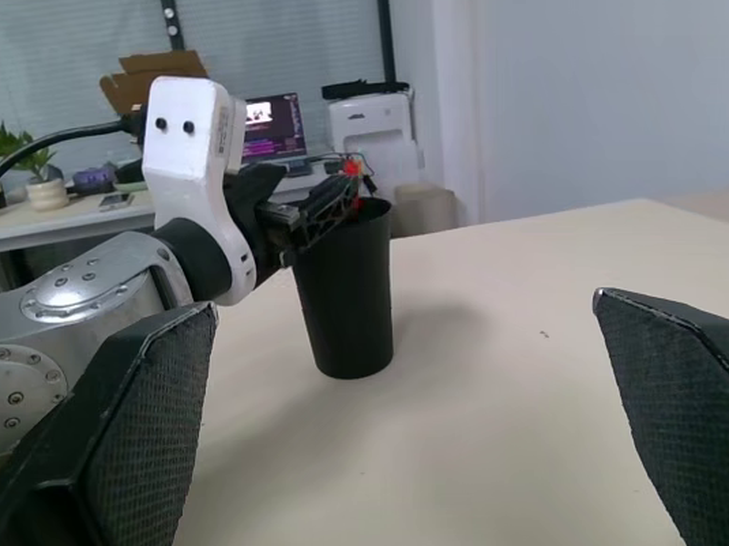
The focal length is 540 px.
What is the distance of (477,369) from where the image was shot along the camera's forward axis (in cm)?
38.2

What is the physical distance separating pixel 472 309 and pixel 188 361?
0.399m

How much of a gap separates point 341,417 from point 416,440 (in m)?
0.056

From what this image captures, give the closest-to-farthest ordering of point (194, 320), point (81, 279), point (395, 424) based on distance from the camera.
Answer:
point (194, 320) → point (81, 279) → point (395, 424)

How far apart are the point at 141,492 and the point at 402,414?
0.950ft

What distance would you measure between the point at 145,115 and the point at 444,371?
25.4cm

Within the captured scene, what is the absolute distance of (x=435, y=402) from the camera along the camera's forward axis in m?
0.351

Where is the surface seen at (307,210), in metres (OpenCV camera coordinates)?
(-0.032, -0.035, 0.300)

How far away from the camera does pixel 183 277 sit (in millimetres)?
244

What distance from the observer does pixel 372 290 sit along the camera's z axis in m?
0.344

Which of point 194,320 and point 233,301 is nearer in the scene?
point 194,320

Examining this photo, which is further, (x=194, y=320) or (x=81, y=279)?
(x=81, y=279)

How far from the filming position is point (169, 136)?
25.3 centimetres

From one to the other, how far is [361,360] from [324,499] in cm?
10.8

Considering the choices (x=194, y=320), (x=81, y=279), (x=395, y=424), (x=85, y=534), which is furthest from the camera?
(x=395, y=424)

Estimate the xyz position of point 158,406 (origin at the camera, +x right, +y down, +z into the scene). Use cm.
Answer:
(-2.8, 1.8, 7.2)

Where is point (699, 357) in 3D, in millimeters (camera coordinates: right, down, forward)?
(45, 11, 72)

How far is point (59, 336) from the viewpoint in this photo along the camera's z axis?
0.202 meters

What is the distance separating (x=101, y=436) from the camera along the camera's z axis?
5.9 centimetres

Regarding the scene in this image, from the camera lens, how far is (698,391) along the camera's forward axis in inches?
2.84

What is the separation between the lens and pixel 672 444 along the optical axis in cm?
7.8

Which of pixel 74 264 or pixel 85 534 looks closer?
pixel 85 534

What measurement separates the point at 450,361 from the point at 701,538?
327mm
